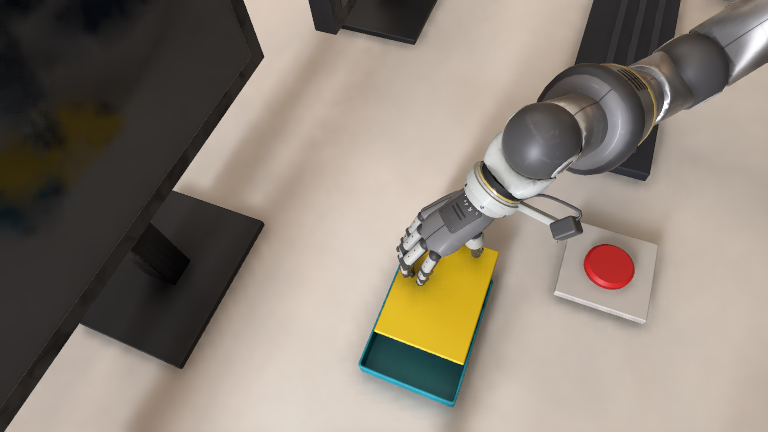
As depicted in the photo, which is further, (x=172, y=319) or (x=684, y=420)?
(x=172, y=319)

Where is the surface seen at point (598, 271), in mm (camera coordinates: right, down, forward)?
(268, 69, 609)

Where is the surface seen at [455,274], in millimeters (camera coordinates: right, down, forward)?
(90, 73, 612)

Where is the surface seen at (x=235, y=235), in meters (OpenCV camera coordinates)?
(-0.210, 0.028, 0.690)

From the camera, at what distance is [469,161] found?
2.419ft

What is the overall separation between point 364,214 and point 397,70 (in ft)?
0.938

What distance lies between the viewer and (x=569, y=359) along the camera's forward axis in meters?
0.589

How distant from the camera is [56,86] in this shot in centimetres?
41.0

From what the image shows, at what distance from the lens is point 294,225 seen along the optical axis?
0.705 metres

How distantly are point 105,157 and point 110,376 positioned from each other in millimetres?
304

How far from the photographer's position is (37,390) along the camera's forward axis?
0.615 metres

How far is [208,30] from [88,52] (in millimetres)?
162

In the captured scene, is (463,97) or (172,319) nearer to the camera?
(172,319)

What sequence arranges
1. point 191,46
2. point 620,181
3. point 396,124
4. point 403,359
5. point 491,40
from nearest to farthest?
1. point 191,46
2. point 403,359
3. point 620,181
4. point 396,124
5. point 491,40

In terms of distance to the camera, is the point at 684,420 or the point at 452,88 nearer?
the point at 684,420

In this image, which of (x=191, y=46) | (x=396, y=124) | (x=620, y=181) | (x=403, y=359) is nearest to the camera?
(x=191, y=46)

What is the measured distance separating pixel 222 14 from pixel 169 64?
102 millimetres

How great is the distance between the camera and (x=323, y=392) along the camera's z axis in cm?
59.0

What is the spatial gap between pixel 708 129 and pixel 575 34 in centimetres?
26.8

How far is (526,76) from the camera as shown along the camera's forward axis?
81.1cm

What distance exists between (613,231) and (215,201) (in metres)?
0.567

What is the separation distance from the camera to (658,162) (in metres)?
0.713

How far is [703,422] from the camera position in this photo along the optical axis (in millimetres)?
546
